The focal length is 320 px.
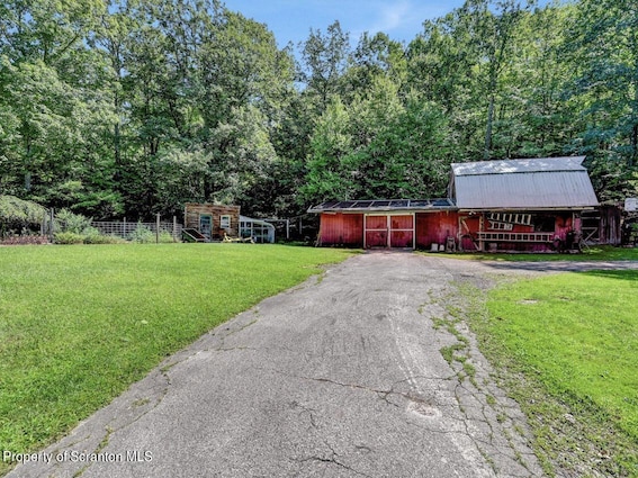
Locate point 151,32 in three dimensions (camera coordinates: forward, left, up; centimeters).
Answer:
(2396, 1280, 1579)

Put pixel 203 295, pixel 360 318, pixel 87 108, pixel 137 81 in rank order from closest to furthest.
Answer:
pixel 360 318
pixel 203 295
pixel 87 108
pixel 137 81

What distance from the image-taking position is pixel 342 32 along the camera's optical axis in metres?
28.9

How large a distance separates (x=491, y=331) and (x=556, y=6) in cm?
2972

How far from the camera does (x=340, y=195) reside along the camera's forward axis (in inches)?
887

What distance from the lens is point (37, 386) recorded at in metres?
2.97

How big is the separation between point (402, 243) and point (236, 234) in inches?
449

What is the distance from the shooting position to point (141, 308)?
4.94m

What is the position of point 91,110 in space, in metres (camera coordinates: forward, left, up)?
(20.90, 15.15, 8.55)

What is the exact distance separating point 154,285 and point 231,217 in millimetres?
16376

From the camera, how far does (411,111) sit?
73.5 ft

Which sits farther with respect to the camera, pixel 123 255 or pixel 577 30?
pixel 577 30

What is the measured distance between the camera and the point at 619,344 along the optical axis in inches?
148

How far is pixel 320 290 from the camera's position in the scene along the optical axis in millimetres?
6821

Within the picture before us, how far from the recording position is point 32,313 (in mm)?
4348

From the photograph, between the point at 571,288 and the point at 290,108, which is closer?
the point at 571,288

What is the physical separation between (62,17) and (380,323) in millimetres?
28013

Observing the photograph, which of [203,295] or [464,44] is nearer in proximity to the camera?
[203,295]

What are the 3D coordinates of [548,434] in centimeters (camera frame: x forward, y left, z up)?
(235, -171, -146)

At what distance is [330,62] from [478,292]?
1124 inches

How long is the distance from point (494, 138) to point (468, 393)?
24.4m

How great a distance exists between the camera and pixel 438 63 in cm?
2623

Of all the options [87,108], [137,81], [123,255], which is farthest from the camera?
[137,81]
